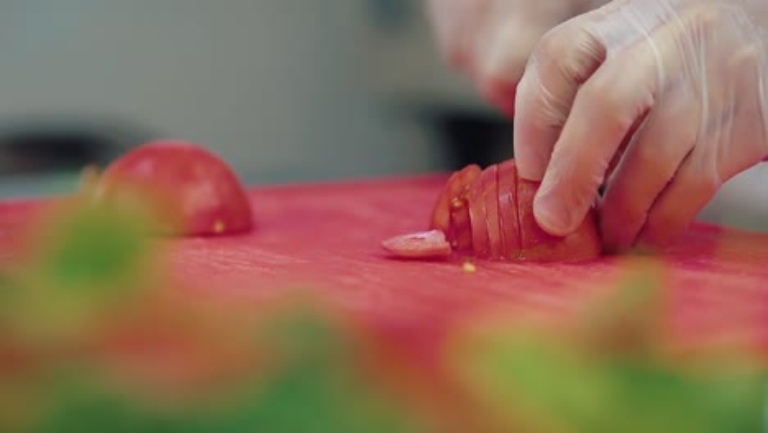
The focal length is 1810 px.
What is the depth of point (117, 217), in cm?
46.6
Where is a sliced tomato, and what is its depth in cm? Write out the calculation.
Location: (179, 187)
Endpoints: (107, 168), (250, 209)
Size in the image = sqrt((250 - 107)^2 + (209 - 168)^2) = 149 px
Real size: about 6.4 cm
Distance = focal length * real size / size in the image = 1810 * 6.4 / 149 = 77.7 cm
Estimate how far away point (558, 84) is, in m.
0.69
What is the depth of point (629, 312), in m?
0.48
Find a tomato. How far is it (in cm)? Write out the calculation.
Location: (496, 222)
Endpoints: (386, 241), (598, 233)
Size in the image = sqrt((598 - 386)^2 + (241 - 233)^2) = 212 px
Real size: about 8.1 cm
Distance = focal length * real size / size in the image = 1810 * 8.1 / 212 = 69.2 cm
